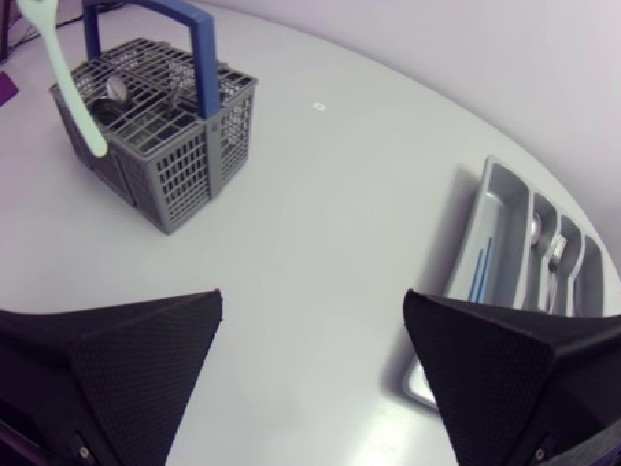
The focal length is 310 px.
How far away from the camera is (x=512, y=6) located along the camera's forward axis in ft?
1.231

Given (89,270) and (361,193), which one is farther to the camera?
(361,193)

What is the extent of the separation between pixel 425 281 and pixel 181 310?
0.310 m

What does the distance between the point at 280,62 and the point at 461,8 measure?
38.2cm

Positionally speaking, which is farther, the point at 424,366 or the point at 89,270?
the point at 89,270

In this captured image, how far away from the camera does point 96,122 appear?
0.218 meters

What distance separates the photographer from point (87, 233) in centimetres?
28.6

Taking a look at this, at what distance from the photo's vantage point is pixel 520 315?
0.059 metres

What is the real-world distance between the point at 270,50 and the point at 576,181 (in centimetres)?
77.1

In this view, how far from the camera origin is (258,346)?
268 millimetres

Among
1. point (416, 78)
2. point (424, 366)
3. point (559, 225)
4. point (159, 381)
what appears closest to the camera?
point (159, 381)

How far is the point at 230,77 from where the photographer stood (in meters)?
0.286

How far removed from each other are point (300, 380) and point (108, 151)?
272 mm

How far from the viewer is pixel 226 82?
0.902 ft

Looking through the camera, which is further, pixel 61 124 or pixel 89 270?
pixel 61 124

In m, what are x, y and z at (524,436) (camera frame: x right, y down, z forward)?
(0.042, 0.041, 0.041)

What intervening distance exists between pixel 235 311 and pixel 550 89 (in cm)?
69.2

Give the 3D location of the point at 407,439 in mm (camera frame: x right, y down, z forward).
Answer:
(90, 197, 239)

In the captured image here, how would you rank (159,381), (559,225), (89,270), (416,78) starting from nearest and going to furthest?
(159,381) < (89,270) < (559,225) < (416,78)

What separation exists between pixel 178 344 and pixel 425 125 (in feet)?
1.779

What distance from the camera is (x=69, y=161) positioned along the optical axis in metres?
0.331

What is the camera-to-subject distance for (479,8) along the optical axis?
0.419 meters

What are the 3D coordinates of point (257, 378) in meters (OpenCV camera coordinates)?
(-0.047, 0.129, 0.251)
